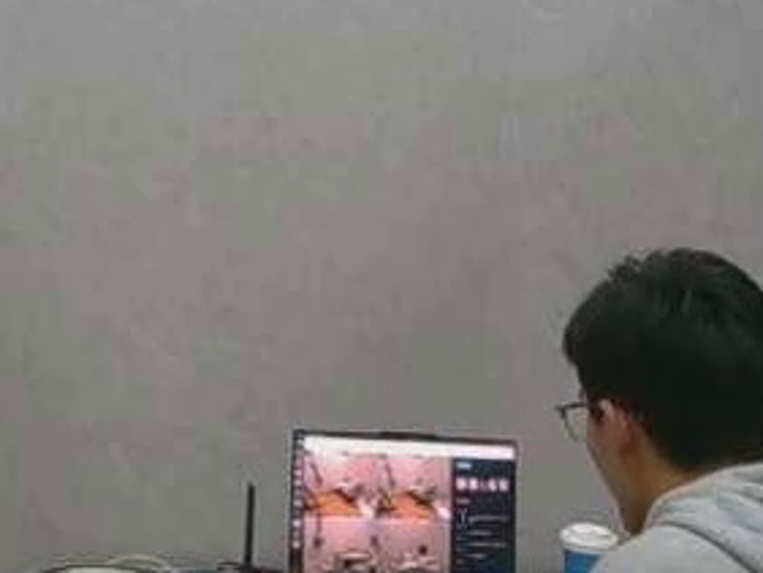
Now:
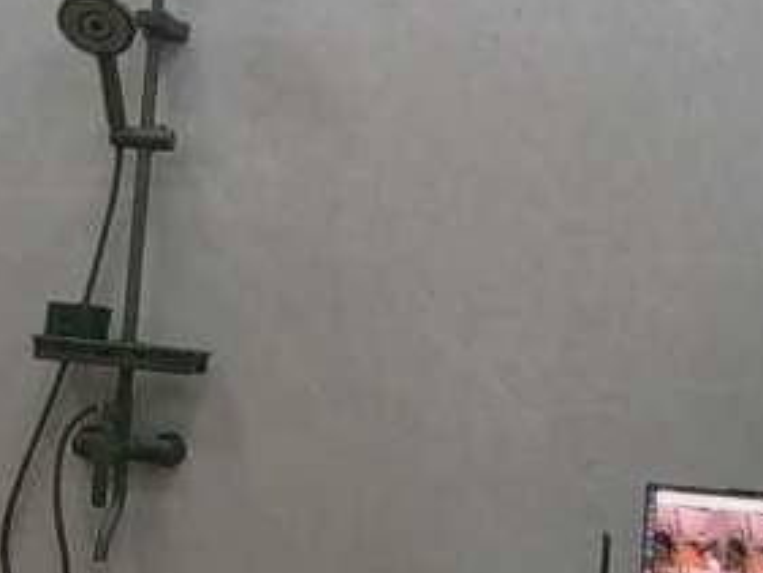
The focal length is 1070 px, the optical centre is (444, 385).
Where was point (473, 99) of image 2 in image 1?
[97, 9]
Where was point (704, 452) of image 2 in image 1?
[359, 395]
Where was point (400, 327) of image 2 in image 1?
[20, 266]
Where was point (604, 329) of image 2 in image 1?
[250, 268]
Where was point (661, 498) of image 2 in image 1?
[308, 444]
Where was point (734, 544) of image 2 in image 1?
[380, 489]
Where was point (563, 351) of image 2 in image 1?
[207, 291]
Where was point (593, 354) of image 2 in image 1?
[239, 294]
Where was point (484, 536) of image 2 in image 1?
[126, 494]
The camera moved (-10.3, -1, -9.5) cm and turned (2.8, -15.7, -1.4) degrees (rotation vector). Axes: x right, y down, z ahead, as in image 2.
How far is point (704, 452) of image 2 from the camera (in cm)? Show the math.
Same point in image 1: (359, 395)
Lens distortion: small
Without the rotation = (359, 395) rotated by (-2.8, 15.7, 1.4) degrees = (654, 450)
Parallax in x = 654 - 704 = -50 px
Pixels from centre = 654 - 444 = 210 px
Depth = (focal length * move right - pixels from centre * move ahead) / parallax = (1070 * (-10.3) - 210 * (-9.5)) / (-50) = (-11021 - (-1995)) / (-50) = -9026 / (-50) = 180.5 cm
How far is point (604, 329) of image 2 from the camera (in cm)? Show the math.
Same point in image 1: (250, 268)
Lens distortion: small
Without the rotation = (250, 268) rotated by (-2.8, 15.7, 1.4) degrees = (548, 321)
Parallax in x = 548 - 604 = -56 px
Pixels from centre = 548 - 444 = 104 px
Depth = (focal length * move right - pixels from centre * move ahead) / parallax = (1070 * (-10.3) - 104 * (-9.5)) / (-56) = (-11021 - (-988)) / (-56) = -10033 / (-56) = 179.2 cm
